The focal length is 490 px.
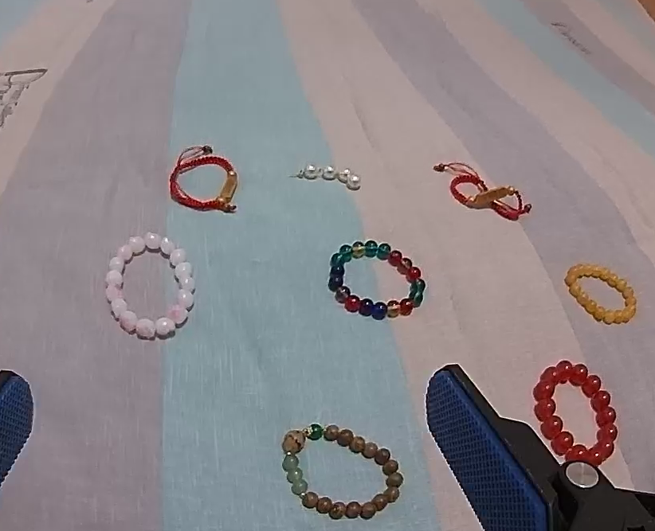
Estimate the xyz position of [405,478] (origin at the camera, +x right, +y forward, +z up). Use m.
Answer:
(0.047, 0.252, -0.117)

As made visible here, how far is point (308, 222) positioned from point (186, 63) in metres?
0.33

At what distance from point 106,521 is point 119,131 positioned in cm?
36.5

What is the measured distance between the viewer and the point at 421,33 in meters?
0.73

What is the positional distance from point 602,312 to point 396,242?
183 mm

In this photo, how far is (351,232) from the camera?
1.225 feet

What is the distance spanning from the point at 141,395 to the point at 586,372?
0.980 ft

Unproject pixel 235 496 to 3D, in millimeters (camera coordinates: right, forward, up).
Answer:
(-43, 232, -121)

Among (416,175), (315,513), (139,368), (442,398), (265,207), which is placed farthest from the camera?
(416,175)

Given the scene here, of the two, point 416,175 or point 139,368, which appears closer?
point 139,368

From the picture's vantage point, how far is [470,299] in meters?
0.34

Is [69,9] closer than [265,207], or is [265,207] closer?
[265,207]

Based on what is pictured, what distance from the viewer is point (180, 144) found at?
43.1cm

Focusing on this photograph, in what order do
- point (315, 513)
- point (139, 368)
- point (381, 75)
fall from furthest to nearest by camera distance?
point (381, 75) → point (139, 368) → point (315, 513)

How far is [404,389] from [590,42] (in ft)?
3.14

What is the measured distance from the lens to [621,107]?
658 millimetres

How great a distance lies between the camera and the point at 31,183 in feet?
1.20

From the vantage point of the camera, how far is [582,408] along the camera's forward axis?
294mm

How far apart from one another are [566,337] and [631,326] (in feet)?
0.25

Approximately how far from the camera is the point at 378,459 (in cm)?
25.7

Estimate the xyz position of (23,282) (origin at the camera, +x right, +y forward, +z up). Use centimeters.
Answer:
(-20.9, 29.3, -1.4)

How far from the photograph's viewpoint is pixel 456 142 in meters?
0.49

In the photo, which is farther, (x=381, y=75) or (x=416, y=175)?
(x=381, y=75)
